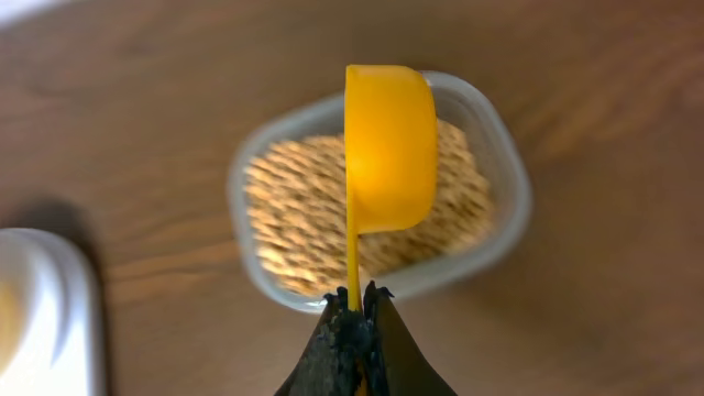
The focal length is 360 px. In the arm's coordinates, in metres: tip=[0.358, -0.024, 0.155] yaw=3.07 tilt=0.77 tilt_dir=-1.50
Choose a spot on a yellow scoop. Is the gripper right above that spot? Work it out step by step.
Yellow scoop: pixel (389, 108)
Going straight down, the gripper lands at: (381, 322)
Error right in the image ≈ 0.014 m
Error up in the image ≈ 0.060 m
Image right, in the arm's axes = (cos(yaw), sin(yaw)) = (cos(3.07), sin(3.07)) = (-0.997, 0.072)
Image up, in the arm's axes = (-sin(yaw), cos(yaw)) = (-0.072, -0.997)
Move = error right · image right + error up · image up = 0.014 · (-0.997, 0.072) + 0.060 · (-0.072, -0.997) = (-0.018, -0.059) m
Target = tip + move = (0.358, -0.024) + (-0.018, -0.059) = (0.340, -0.083) m
Length of the move = √((-0.018)² + (-0.059)²) = 0.062 m
Lined up (within 0.02 m)? 0.062 ≥ 0.02, so no
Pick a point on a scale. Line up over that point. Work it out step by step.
Scale: pixel (55, 367)
Going straight down, the gripper lands at: (381, 322)
Error right in the image ≈ -0.227 m
Error up in the image ≈ -0.032 m
Image right, in the arm's axes = (cos(yaw), sin(yaw)) = (cos(3.07), sin(3.07)) = (-0.997, 0.072)
Image up, in the arm's axes = (-sin(yaw), cos(yaw)) = (-0.072, -0.997)
Move = error right · image right + error up · image up = -0.227 · (-0.997, 0.072) + (-0.032) · (-0.072, -0.997) = (0.229, 0.016) m
Target = tip + move = (0.358, -0.024) + (0.229, 0.016) = (0.587, -0.008) m
Length of the move = √(0.229² + 0.016²) = 0.230 m
Lined up before moving (within 0.02 m)? 0.230 ≥ 0.02, so no
